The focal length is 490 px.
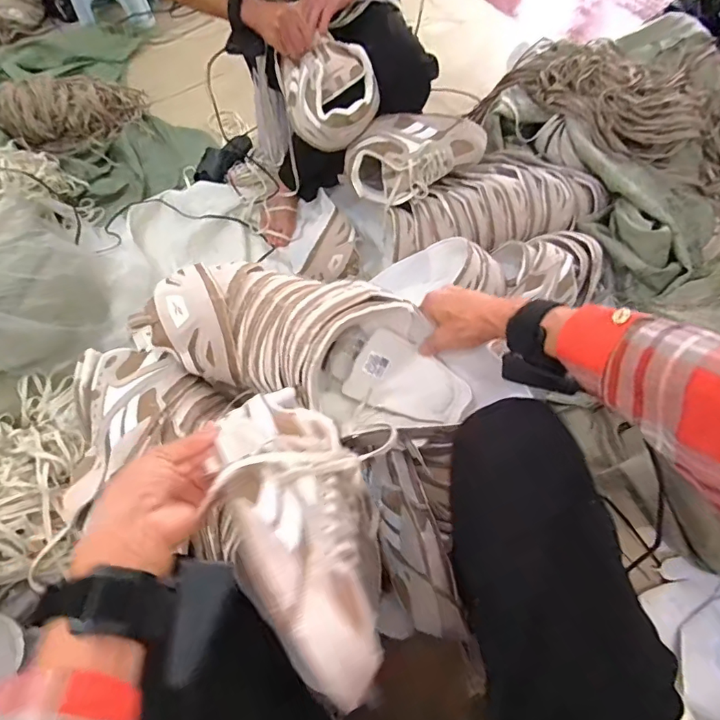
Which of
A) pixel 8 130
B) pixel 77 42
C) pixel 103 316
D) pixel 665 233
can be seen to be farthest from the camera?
pixel 77 42

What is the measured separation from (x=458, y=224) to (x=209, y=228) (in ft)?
1.91

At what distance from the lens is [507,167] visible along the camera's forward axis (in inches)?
39.53

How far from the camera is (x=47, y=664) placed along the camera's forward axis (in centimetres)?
24.9

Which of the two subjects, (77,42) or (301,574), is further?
(77,42)

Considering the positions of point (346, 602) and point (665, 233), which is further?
point (665, 233)

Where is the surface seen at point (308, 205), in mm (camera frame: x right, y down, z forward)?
(-124, -377, 1184)

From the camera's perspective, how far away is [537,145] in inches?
42.93

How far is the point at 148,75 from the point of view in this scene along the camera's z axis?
5.153 ft

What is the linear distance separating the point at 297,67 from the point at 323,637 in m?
0.93

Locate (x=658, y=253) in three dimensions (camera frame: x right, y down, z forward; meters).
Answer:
(0.561, -0.200, 0.916)

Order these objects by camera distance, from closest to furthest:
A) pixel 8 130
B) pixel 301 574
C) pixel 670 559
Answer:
pixel 301 574
pixel 670 559
pixel 8 130

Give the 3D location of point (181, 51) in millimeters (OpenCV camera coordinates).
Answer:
(-564, -975, 1542)

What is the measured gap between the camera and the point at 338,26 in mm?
1009

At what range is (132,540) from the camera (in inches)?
11.91

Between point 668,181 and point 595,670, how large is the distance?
105.2cm

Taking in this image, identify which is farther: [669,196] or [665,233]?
[669,196]

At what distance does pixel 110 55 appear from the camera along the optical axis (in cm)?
163.5

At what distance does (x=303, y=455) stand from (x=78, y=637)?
0.588 feet

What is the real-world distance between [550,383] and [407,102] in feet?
2.40

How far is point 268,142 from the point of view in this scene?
121.9cm

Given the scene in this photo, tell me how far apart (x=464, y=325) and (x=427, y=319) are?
0.06 metres

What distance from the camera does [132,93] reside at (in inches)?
58.09
